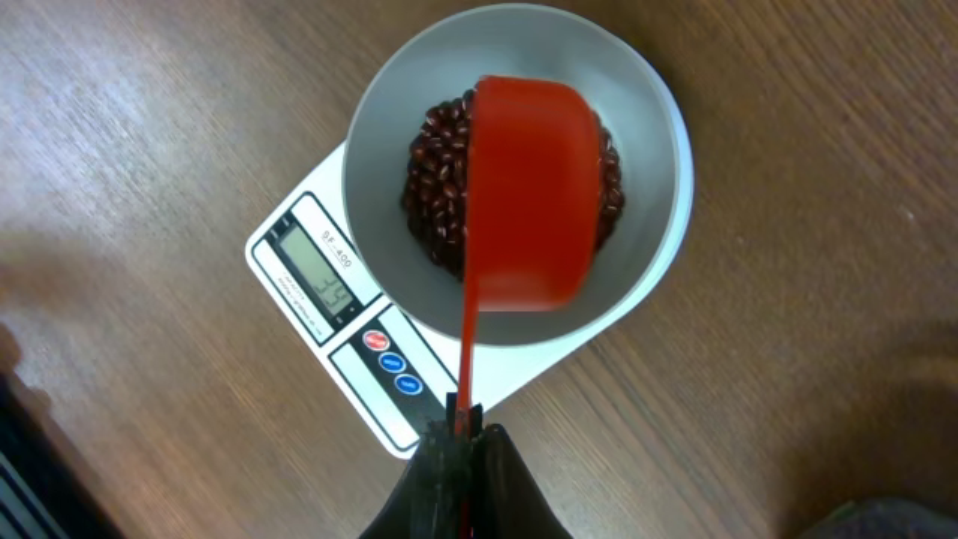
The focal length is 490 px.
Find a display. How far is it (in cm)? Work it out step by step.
Pixel: (315, 268)
Opposite edges: (287, 232), (343, 308)
Size in the image = √((343 - 287)² + (308 - 232)²) = 94 px
Actual size ≈ 5.1 cm
Distance from the camera = focal length · actual size / size in the image = 490 · 5.1 / 94 = 26.6 cm
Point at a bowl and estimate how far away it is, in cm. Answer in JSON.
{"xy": [517, 39], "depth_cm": 17.8}
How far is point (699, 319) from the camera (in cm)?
24.4
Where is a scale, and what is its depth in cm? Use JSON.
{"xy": [386, 358], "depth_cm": 25.9}
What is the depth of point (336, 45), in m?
0.267
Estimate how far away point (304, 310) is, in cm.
26.9
